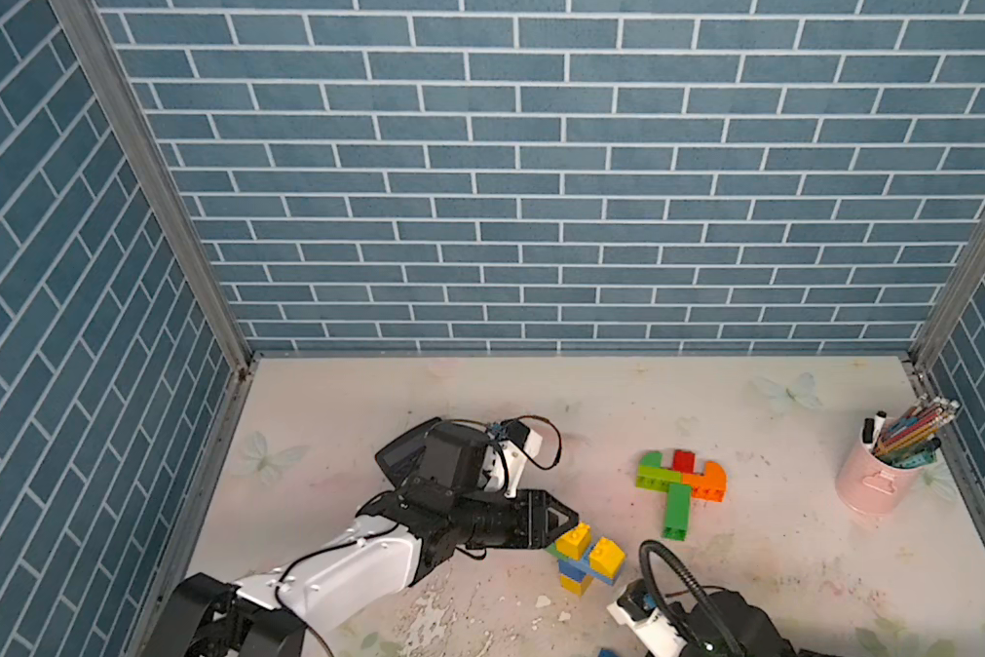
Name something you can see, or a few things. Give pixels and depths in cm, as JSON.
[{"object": "orange long lego brick", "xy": [711, 485], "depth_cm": 104.3}, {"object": "lime long lego brick", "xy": [654, 479], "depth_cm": 105.9}, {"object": "coloured pencils bundle", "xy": [907, 440], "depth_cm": 97.0}, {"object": "pink pencil cup", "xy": [873, 485], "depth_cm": 98.3}]
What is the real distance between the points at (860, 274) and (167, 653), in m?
1.076
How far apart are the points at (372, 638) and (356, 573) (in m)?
0.383
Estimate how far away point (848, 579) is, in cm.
96.8
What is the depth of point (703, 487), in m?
1.042
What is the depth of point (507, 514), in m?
0.788
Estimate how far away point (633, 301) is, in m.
1.185
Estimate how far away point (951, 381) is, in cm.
121.1
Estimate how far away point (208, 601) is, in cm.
47.2
